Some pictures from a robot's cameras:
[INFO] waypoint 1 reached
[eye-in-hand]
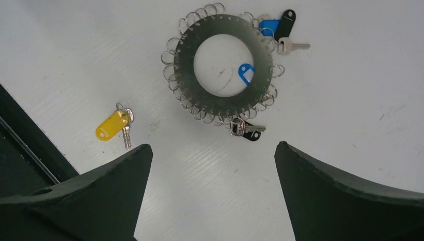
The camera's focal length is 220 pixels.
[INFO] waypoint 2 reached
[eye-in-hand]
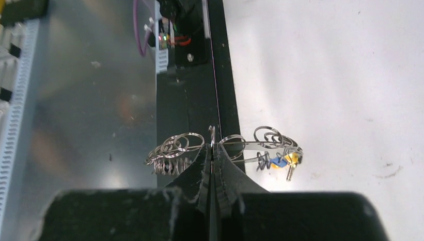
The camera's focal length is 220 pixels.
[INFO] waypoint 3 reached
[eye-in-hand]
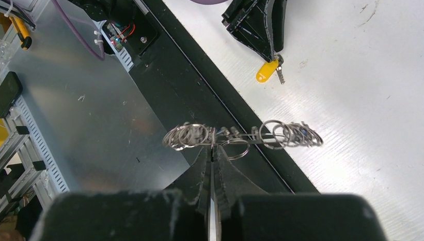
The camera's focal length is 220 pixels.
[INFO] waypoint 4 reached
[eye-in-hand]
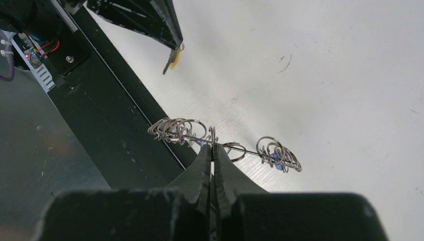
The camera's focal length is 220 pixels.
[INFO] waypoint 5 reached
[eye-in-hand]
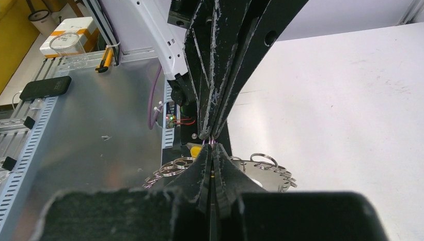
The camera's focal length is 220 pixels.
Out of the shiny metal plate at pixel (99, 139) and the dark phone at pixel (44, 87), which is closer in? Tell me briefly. The shiny metal plate, by the look of it.
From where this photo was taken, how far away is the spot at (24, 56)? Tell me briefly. I'd estimate 2147 mm.
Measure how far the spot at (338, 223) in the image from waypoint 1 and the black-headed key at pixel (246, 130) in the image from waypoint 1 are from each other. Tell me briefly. About 249 mm apart.
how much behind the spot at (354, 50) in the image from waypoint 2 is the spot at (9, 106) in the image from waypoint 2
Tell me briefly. Roughly 114 mm farther from the camera.
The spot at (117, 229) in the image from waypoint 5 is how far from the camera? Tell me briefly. Somewhere near 30 mm.
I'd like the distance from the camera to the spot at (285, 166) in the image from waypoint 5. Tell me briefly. About 482 mm.
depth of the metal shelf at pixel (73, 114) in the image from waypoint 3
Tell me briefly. I'd estimate 581 mm.
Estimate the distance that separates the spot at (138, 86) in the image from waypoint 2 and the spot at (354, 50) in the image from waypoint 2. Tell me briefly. About 447 mm, straight-line.
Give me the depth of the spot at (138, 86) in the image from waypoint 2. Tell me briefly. Its depth is about 490 mm.
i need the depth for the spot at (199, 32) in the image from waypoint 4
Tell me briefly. 431 mm.
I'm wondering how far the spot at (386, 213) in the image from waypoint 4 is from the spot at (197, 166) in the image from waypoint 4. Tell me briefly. The distance is about 424 mm.
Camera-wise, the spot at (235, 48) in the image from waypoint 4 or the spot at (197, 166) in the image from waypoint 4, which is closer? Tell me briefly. The spot at (197, 166) in the image from waypoint 4 is nearer the lens.
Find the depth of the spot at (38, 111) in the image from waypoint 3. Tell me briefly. It's about 637 mm away.
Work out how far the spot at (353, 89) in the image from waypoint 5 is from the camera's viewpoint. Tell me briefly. Around 586 mm.
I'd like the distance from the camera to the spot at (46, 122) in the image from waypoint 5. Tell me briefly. Its depth is about 627 mm.
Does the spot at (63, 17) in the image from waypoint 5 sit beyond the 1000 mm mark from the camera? yep
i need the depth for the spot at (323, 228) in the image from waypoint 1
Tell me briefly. 84 mm.
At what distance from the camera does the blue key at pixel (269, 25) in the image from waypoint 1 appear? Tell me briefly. I'd say 317 mm.
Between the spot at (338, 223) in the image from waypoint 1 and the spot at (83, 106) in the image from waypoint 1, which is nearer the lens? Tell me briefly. The spot at (338, 223) in the image from waypoint 1 sits closer.
